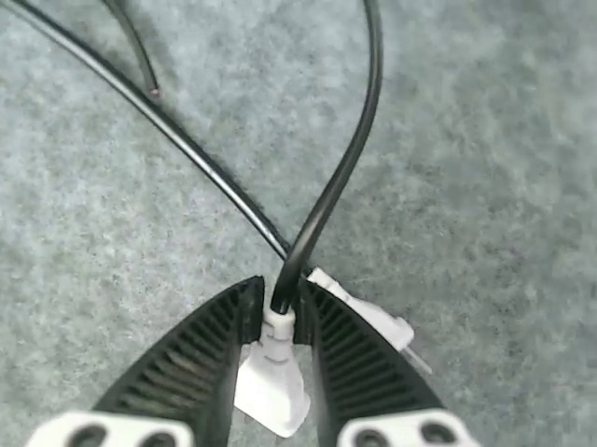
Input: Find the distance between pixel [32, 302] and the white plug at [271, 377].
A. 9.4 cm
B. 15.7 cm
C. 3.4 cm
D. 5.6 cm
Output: A
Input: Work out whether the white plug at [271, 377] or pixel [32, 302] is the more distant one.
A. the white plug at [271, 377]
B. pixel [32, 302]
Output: B
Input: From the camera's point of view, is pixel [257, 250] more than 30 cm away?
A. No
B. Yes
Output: A
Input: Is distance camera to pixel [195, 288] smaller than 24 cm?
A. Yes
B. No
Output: A
